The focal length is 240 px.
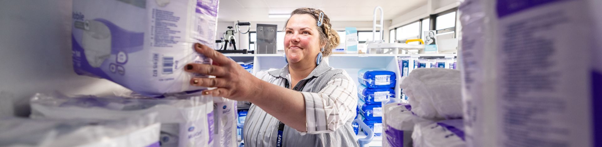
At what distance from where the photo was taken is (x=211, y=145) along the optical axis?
50 centimetres

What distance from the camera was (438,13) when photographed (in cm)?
637

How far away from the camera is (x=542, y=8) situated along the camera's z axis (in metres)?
0.21

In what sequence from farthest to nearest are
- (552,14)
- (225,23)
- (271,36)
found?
(225,23) > (271,36) > (552,14)

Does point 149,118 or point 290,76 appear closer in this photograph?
point 149,118

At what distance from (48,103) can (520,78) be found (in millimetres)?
647

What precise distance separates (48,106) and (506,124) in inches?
24.6

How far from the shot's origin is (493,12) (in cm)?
24

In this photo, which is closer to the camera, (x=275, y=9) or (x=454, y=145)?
(x=454, y=145)

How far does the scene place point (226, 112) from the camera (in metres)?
0.63

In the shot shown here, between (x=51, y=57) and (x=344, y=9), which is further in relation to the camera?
(x=344, y=9)

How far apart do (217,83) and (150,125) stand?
0.62 ft

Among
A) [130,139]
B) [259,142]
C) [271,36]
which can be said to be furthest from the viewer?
[271,36]

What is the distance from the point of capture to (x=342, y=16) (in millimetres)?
8273

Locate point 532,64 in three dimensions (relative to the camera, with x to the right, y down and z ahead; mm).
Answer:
(208, -8, 218)

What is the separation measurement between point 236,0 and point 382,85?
4.85 m

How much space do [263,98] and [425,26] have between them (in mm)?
7582

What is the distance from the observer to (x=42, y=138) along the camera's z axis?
11.3 inches

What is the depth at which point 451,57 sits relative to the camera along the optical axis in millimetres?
2492

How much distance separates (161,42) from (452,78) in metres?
0.51

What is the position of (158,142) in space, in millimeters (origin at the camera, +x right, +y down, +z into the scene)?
(-217, 105, 367)

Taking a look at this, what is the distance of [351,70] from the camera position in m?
2.83

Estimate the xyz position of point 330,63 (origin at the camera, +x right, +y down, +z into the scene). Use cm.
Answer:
(33, -12, 268)
